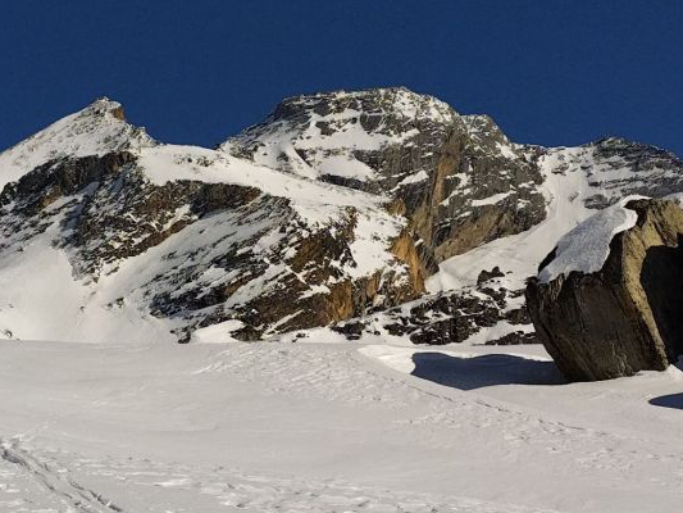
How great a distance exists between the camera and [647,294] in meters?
27.5

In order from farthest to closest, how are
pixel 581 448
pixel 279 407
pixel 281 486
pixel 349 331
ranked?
pixel 349 331 > pixel 279 407 > pixel 581 448 > pixel 281 486

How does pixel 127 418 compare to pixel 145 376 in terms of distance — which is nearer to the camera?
pixel 127 418

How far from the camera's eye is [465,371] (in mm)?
28181

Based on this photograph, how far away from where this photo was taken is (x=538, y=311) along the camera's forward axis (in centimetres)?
2674

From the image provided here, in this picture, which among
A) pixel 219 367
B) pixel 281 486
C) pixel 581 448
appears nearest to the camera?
pixel 281 486

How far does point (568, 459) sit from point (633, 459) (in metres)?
0.78

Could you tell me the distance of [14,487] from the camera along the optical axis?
1050 cm

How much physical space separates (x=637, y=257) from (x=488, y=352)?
479 centimetres

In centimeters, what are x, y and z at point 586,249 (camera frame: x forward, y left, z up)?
(2675, -505, 15)

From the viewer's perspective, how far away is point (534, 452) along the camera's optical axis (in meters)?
16.1

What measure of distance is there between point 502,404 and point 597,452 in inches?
163

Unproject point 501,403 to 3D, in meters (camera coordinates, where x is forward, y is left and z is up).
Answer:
(20.30, -2.51, -2.34)

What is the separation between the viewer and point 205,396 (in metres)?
21.1

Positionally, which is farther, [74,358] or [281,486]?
[74,358]

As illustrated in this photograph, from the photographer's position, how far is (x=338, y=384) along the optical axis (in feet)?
72.8

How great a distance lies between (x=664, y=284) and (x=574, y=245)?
2073 millimetres

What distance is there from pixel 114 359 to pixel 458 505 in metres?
14.6

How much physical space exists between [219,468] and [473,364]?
1602cm

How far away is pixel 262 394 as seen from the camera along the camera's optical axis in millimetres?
21400

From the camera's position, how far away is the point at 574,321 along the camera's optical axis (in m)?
26.0

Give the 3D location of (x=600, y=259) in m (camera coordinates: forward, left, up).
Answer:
(26.12, -5.22, -0.06)

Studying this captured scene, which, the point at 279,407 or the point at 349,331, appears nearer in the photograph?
the point at 279,407
